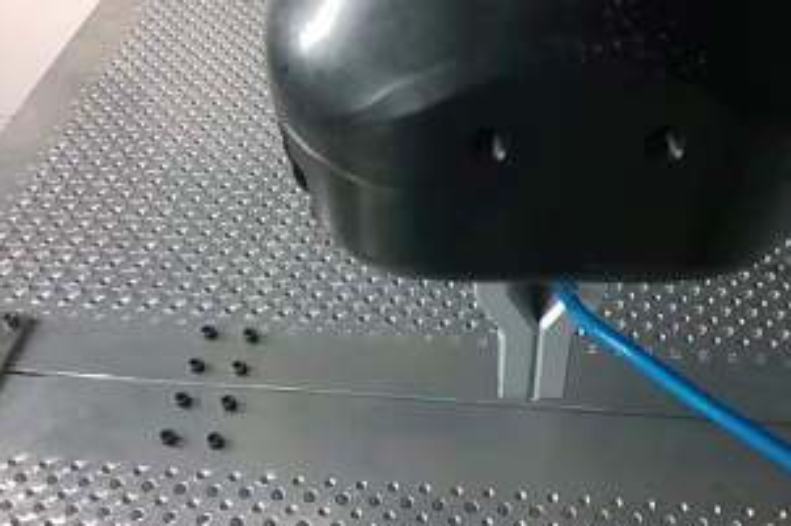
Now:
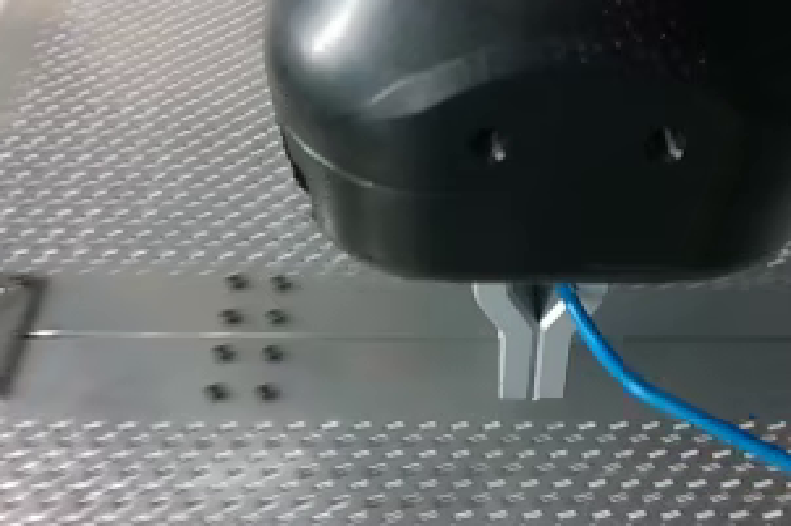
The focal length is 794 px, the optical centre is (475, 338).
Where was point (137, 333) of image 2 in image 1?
[111, 375]
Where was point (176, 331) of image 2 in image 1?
[147, 375]
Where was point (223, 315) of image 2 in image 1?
[194, 363]
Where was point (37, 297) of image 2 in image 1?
[26, 336]
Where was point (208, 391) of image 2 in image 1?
[165, 435]
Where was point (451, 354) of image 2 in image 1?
[405, 414]
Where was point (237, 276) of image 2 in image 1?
[210, 326]
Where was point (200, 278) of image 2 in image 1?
[178, 327]
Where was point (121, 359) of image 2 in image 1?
[91, 399]
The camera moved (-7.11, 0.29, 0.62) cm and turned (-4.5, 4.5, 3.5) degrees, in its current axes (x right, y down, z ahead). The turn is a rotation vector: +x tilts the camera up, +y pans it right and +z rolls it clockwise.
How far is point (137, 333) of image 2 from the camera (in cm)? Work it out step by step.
Same point in image 1: (111, 375)
Lens distortion: small
With the camera's turn undone = (111, 375) rotated by (4.5, -4.5, -3.5) degrees = (34, 338)
Disparity in x = 34 - 137 = -103 px
Pixels from centre = 34 - 475 = -441 px
Depth = (focal length * move right - pixels from centre * move ahead) / disparity = (794 * (-7.11) - (-441) * 0.62) / (-103) = (-5645.34 - (-273.42)) / (-103) = -5371.92 / (-103) = 52.2 cm
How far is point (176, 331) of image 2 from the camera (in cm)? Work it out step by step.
Same point in image 1: (147, 375)
Lens distortion: small
With the camera's turn undone = (147, 375) rotated by (4.5, -4.5, -3.5) degrees = (73, 335)
Disparity in x = 73 - 176 = -103 px
Pixels from centre = 73 - 475 = -402 px
Depth = (focal length * move right - pixels from centre * move ahead) / disparity = (794 * (-7.11) - (-402) * 0.62) / (-103) = (-5645.34 - (-249.24)) / (-103) = -5396.1 / (-103) = 52.4 cm
